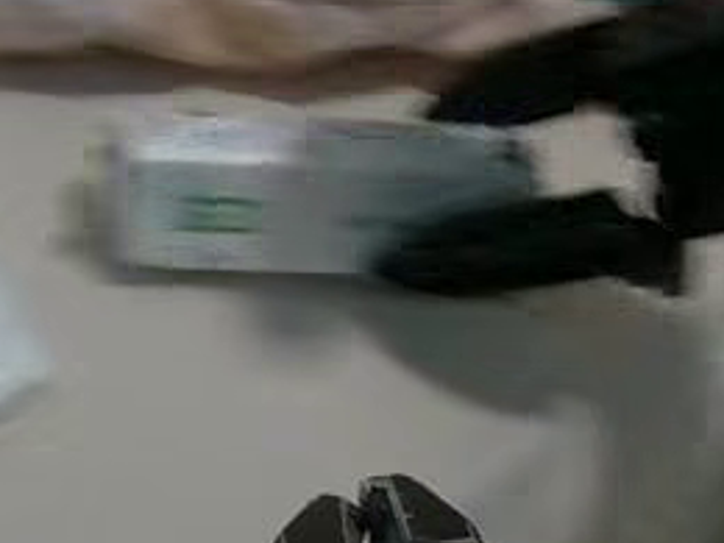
By my estimate, point (530,109) is 341 mm from the camera.
Going straight from point (488,76) to point (633,471) covers 130 mm.
Measured from the camera, point (488,76) is 345 mm away.
Measured from the camera, point (675,424) is 383 mm away.
The distance between the camera and point (51,168) comes out to 338 mm.
The distance between the lens and point (355,260) is 341 mm.
Measured from the camera, point (633,471) is 364 mm away.
